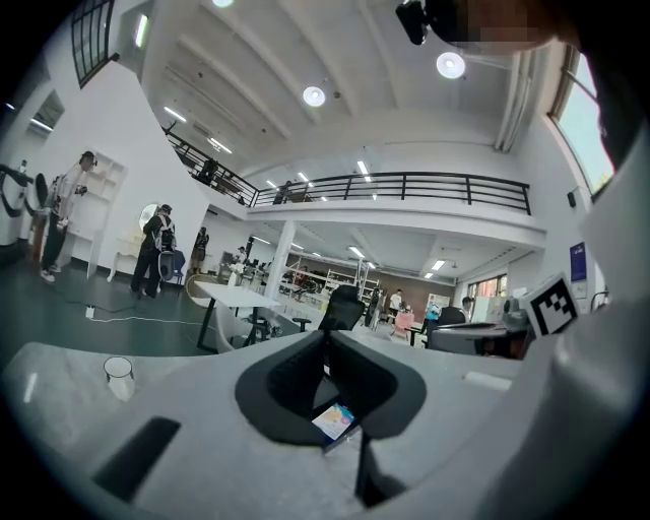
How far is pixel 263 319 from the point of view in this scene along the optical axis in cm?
255.1

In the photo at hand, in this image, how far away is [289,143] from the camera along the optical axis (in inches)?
215.61

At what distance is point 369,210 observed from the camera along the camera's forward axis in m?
2.932

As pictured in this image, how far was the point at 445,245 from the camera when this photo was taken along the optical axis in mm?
3362

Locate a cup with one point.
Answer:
(119, 374)

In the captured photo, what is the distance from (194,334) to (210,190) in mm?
4454

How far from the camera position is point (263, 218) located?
15.430 ft

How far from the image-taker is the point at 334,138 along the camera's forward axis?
446.5 cm

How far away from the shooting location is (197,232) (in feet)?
9.374

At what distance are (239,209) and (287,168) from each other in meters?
3.334

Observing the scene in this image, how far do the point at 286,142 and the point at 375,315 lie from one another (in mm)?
7488

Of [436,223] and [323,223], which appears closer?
[436,223]

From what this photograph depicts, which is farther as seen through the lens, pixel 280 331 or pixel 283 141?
pixel 283 141

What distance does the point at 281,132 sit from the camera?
16.904 feet

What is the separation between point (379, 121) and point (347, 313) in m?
5.459

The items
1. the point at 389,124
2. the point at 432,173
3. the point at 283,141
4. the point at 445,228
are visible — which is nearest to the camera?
the point at 445,228

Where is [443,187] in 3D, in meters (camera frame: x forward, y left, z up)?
(2.511, -2.399, 1.405)

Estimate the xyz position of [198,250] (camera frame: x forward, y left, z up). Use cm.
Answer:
(443.5, 440.6, 20.6)
